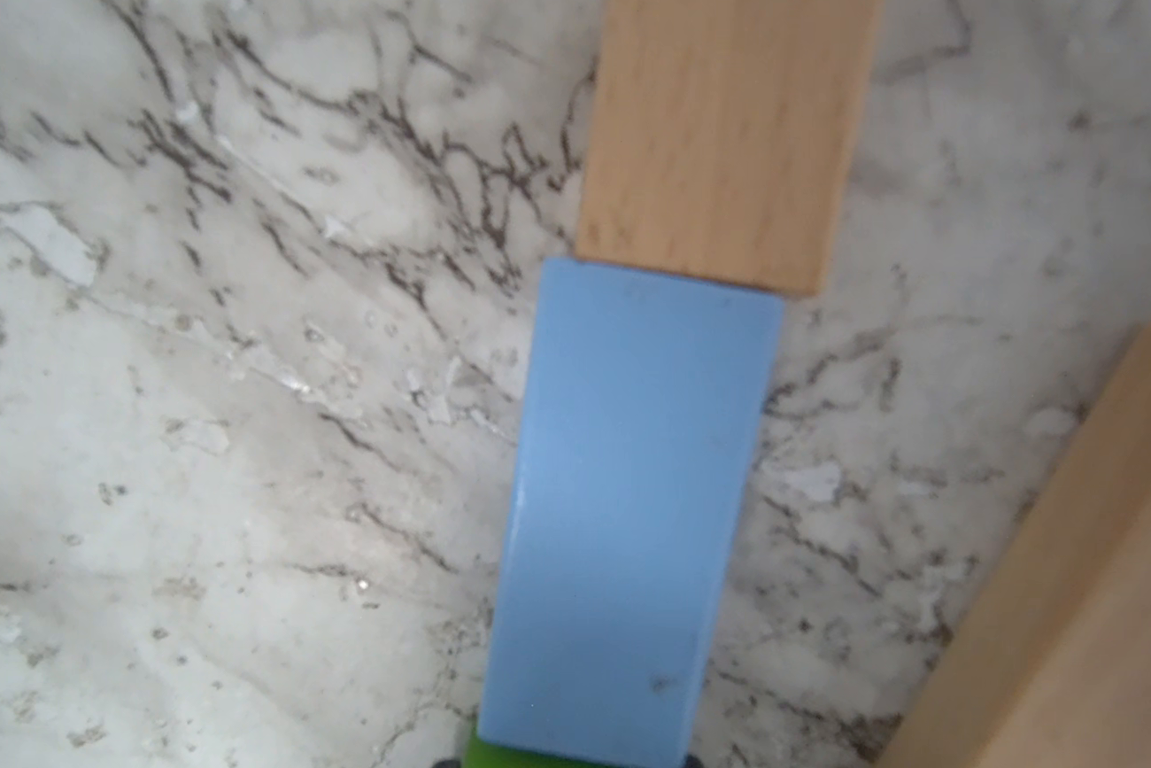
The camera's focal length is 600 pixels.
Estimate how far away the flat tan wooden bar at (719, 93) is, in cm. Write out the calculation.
Actual size ≈ 2.9 cm
Edge pixels: (596, 74), (861, 116)
Apparent size = √((861 - 596)² + (116 - 74)²) = 268 px
Depth = focal length · actual size / apparent size = 600 · 2.9 / 268 = 6.5 cm
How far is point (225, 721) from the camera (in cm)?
10.0
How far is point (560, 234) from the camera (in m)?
0.082
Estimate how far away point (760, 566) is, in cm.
9.1
